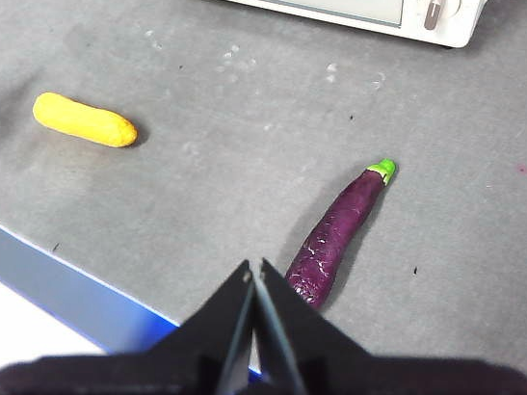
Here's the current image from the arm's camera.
(1) Would the yellow corn cob at [58, 113] go between two walls 20 mm apart?
Solution: No.
(2) Need depth of the yellow corn cob at [58, 113] from the camera. Tell me briefly.
Solution: Estimated at 479 mm.
